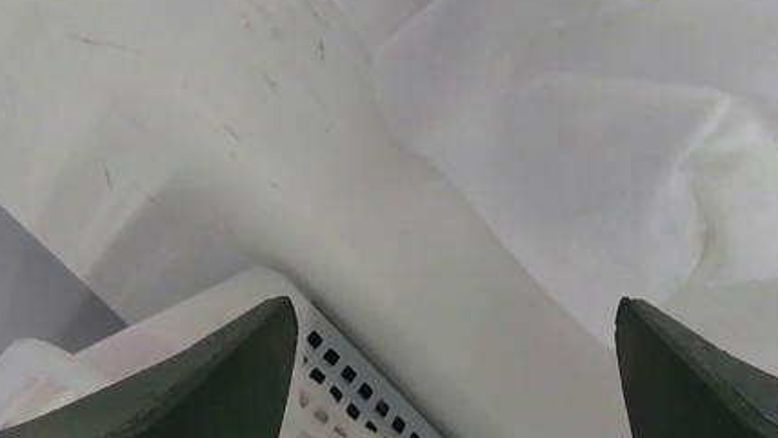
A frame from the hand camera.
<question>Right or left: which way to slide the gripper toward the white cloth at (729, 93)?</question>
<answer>right</answer>
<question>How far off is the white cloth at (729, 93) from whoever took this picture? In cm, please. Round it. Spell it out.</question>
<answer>nineteen centimetres</answer>
